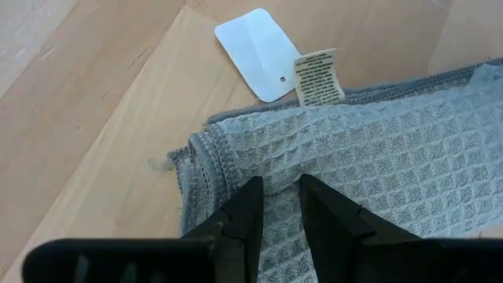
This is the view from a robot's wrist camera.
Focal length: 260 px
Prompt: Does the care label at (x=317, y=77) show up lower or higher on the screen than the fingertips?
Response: higher

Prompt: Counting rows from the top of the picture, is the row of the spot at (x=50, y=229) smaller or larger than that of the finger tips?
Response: larger

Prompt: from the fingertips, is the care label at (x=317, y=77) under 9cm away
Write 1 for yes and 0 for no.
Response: 1

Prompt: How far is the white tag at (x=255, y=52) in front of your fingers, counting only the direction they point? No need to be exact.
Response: 2in

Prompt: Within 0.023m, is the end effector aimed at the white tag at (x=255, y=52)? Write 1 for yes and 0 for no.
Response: 0

